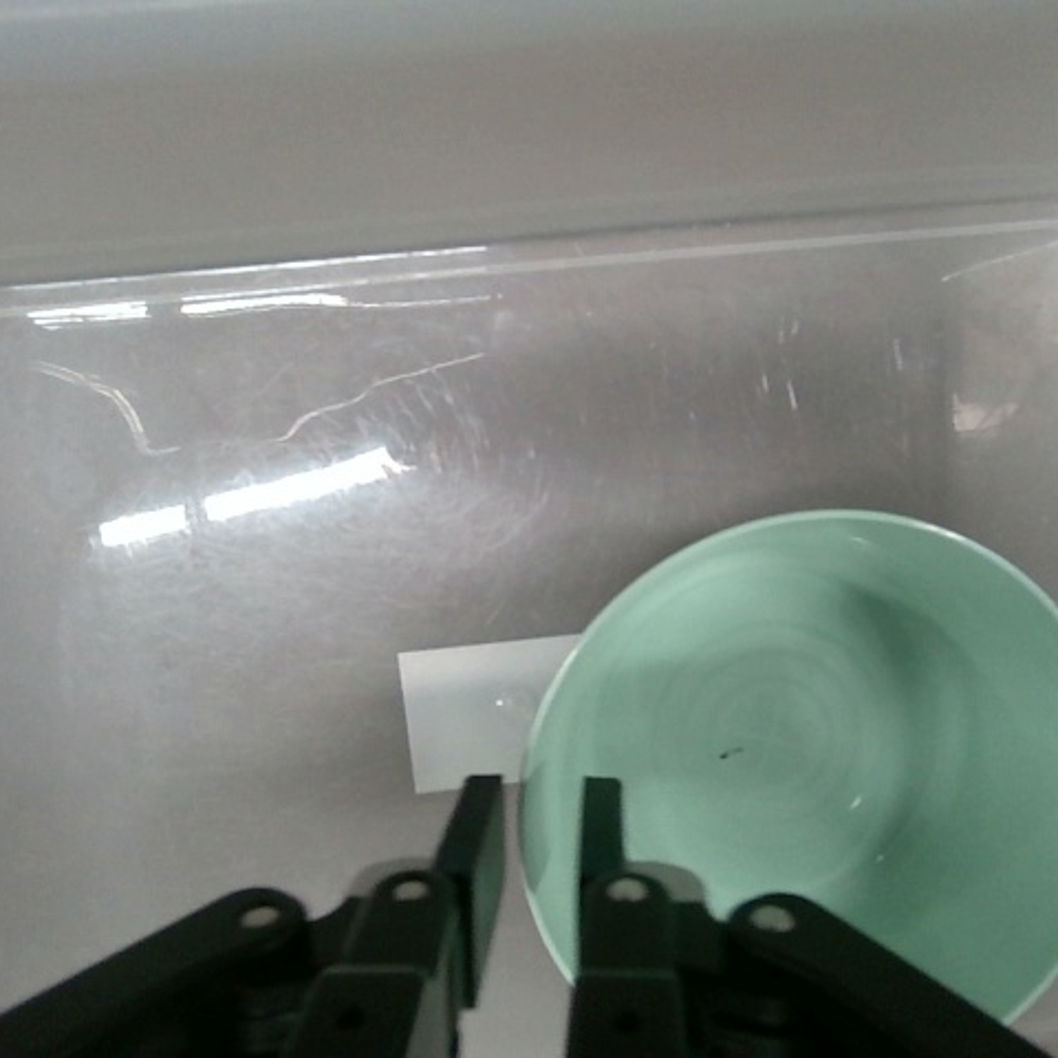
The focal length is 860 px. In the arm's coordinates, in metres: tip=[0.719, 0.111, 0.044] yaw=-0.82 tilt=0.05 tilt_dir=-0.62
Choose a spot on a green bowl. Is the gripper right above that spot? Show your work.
Green bowl: at (843, 715)
Where the gripper would land: (540, 846)
Error right in the picture ≈ 0.075 m
Error up in the picture ≈ 0.013 m
Picture right, in the arm's axes = (cos(yaw), sin(yaw)) = (cos(-0.82), sin(-0.82)) = (0.682, -0.731)
Picture up, in the arm's axes = (-sin(yaw), cos(yaw)) = (0.731, 0.682)
Move = error right × picture right + error up × picture up = 0.075 × (0.682, -0.731) + 0.013 × (0.731, 0.682) = (0.061, -0.046) m
Target = tip + move = (0.719, 0.111) + (0.061, -0.046) = (0.780, 0.065) m
Length of the move = √(0.061² + (-0.046)²) = 0.076 m
Lined up (within 0.02 m)? 0.076 ≥ 0.02, so no
